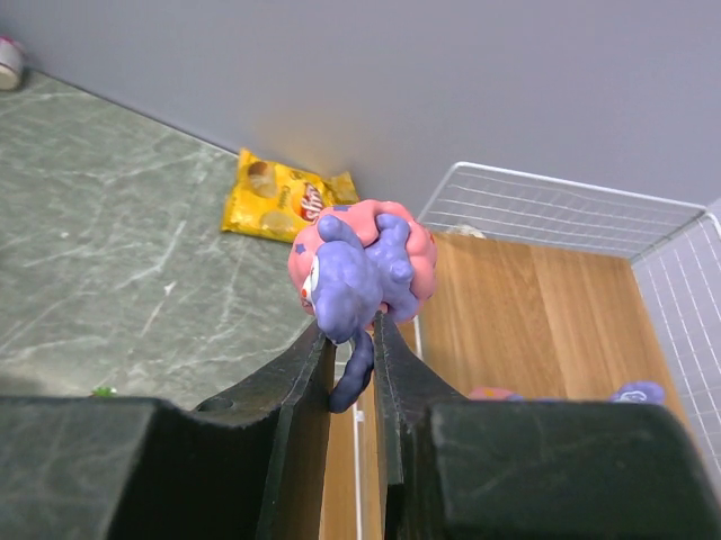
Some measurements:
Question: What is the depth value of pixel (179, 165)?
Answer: Approx. 77.8 cm.

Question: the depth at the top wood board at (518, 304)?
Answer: Approx. 30.5 cm.

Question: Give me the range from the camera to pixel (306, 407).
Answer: Approx. 8.2 cm.

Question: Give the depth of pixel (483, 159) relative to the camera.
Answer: Approx. 67.6 cm.

